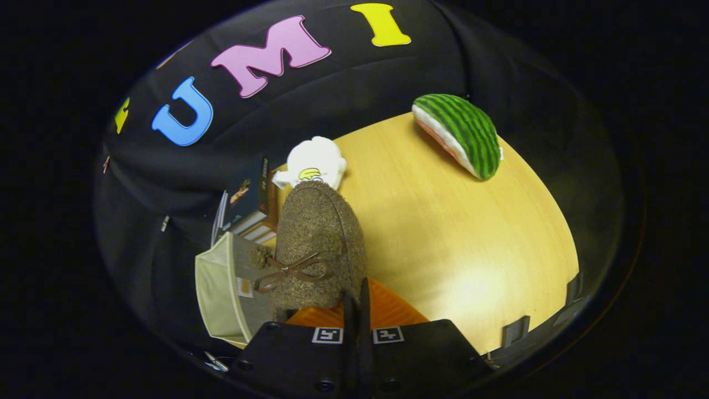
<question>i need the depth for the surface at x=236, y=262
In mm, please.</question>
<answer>265 mm.</answer>
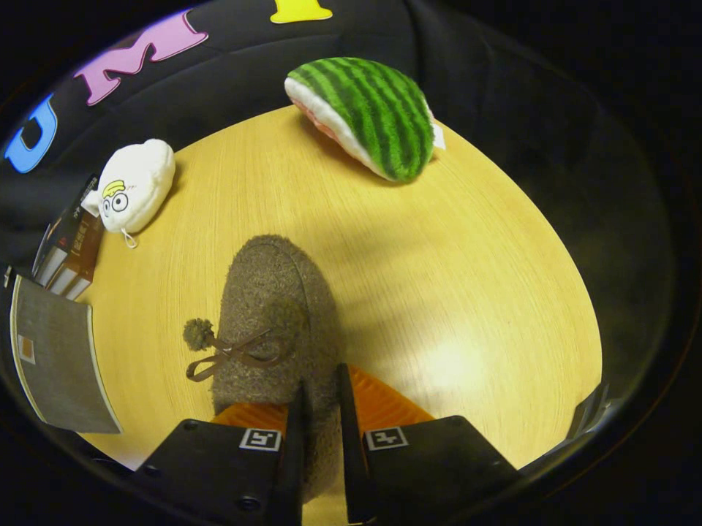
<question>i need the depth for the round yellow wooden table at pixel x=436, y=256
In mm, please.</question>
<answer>193 mm.</answer>
